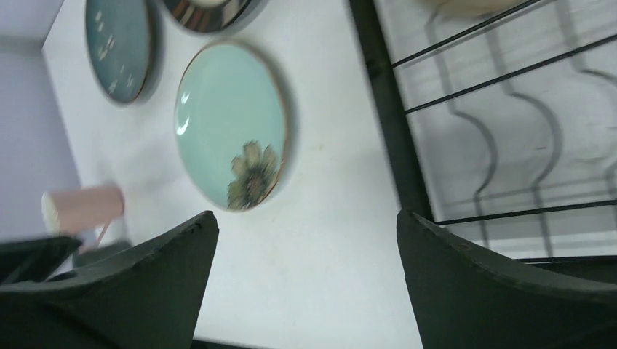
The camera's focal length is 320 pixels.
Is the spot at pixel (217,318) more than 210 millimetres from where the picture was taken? Yes.
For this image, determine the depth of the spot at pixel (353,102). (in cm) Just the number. 28.9
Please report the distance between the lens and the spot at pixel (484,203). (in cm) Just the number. 23.8
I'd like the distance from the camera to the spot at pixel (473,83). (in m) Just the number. 0.229
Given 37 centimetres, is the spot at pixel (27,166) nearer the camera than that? No.
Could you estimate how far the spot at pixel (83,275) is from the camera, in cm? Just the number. 7.3
